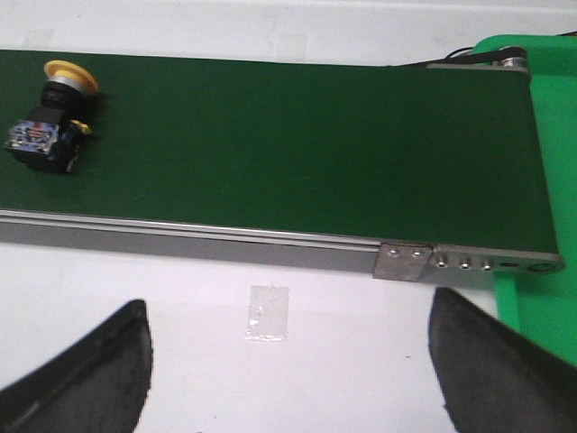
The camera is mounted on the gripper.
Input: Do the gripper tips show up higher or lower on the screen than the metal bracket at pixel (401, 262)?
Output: Lower.
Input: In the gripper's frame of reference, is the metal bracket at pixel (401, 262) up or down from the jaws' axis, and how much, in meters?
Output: Down by 0.069 meters.
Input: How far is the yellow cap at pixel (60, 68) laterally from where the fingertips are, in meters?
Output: Left by 0.167 meters.
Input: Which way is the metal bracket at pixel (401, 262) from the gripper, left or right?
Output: Right.
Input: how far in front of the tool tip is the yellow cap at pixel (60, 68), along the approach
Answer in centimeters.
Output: About 24.6 centimeters.
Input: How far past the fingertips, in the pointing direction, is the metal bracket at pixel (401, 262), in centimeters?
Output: About 16.8 centimeters.
